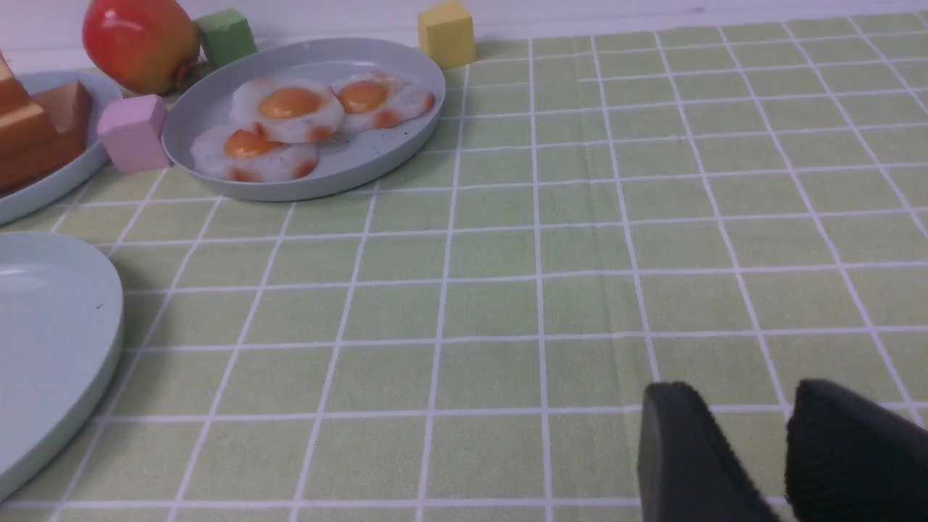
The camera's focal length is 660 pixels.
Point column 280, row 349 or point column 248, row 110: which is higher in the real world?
point column 248, row 110
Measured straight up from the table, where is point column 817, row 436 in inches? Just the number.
5.5
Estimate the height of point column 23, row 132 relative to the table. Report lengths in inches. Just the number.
1.9
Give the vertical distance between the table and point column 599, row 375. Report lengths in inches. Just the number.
0.0
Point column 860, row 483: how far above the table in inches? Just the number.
5.7
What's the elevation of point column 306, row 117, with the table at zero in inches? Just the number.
0.8
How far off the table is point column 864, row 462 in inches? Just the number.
5.8
